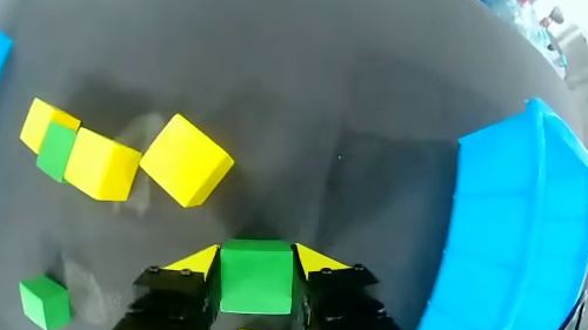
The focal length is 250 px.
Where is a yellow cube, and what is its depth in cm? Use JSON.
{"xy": [182, 160], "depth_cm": 9.8}
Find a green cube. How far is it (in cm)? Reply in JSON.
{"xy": [255, 267], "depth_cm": 10.3}
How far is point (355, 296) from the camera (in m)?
0.08
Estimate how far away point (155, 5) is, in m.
0.14
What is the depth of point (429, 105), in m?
0.13
